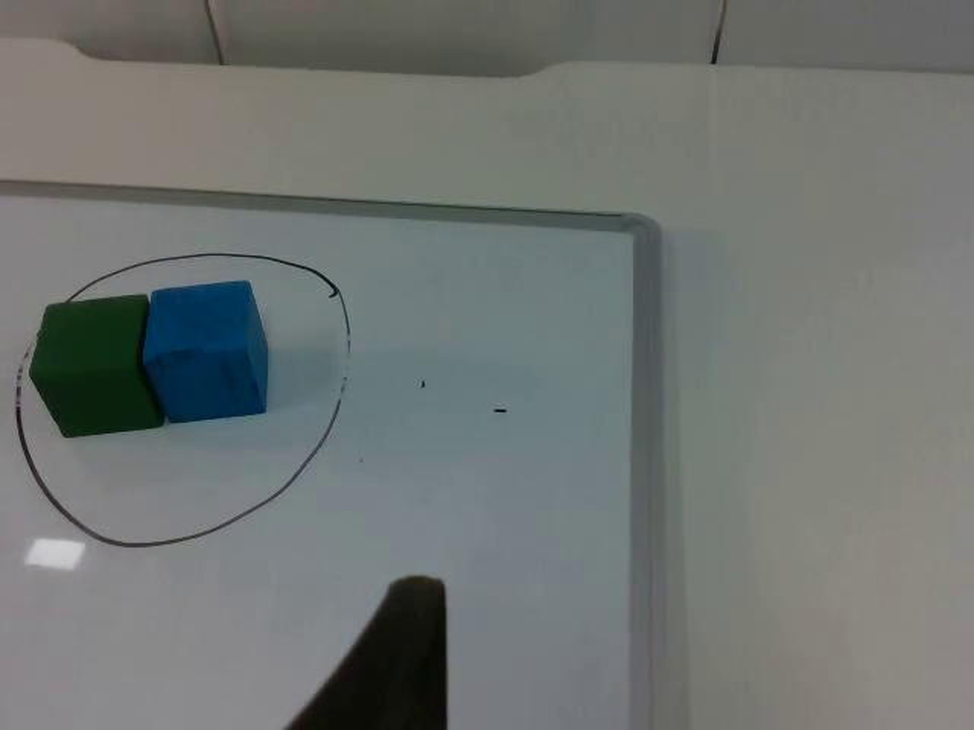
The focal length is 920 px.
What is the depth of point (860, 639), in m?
0.393
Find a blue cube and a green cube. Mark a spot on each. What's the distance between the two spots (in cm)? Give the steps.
Blue cube: pixel (204, 350), depth ≈ 43.9 cm
Green cube: pixel (85, 368), depth ≈ 43.5 cm
Gap in the image plane ≈ 5.4 cm
Depth gap = 43.9 − 43.5 = 0.4 cm
Straight-line distance = √(gap in the image plane² + depth gap²) = √(5.4² + 0.4²) = 5.4 cm
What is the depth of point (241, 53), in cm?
76.2
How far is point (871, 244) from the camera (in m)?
0.558
